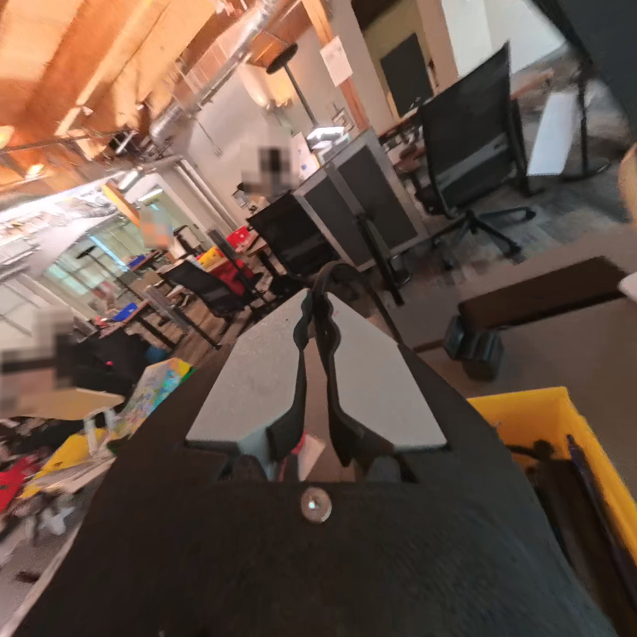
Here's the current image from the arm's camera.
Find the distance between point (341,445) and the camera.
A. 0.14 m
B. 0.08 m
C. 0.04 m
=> B
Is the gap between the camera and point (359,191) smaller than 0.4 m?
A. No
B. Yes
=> A
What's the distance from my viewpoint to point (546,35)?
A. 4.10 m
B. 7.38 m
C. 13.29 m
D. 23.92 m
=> A
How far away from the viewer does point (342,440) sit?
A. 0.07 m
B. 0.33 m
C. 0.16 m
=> A
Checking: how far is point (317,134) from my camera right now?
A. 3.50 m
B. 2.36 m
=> B
